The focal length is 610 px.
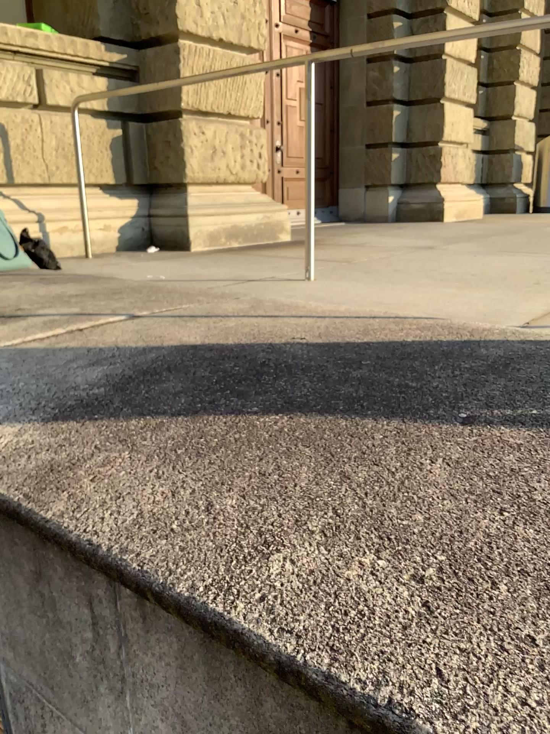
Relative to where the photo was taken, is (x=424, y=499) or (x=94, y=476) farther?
(x=94, y=476)

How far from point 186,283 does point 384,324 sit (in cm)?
113

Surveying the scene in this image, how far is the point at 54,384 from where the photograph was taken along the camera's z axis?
1271 mm

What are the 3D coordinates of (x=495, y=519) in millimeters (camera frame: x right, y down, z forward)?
(261, 188, 723)

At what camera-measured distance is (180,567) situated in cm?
66

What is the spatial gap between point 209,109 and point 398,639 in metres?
4.66

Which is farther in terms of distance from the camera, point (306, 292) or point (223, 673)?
point (306, 292)

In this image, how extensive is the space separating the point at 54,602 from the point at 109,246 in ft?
12.0

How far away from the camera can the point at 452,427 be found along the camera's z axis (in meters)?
0.98

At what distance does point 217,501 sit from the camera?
0.79 meters

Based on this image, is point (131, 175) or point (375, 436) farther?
point (131, 175)

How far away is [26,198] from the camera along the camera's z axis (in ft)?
13.1

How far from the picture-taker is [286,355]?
1434 millimetres

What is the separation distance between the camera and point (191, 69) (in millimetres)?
4531

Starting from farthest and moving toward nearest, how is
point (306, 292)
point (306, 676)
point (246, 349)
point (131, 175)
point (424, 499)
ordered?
point (131, 175), point (306, 292), point (246, 349), point (424, 499), point (306, 676)

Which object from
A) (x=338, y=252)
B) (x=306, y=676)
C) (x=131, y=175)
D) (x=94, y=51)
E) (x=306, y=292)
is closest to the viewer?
(x=306, y=676)

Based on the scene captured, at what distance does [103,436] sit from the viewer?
1011mm

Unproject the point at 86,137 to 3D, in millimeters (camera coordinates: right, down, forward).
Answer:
(-1322, -1556, 4316)

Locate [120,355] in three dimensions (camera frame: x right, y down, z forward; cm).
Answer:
(-37, -1, 147)

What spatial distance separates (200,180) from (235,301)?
109 inches

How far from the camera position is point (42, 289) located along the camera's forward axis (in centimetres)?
250

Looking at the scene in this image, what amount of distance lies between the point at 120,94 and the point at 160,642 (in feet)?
14.5

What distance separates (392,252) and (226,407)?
2798 millimetres
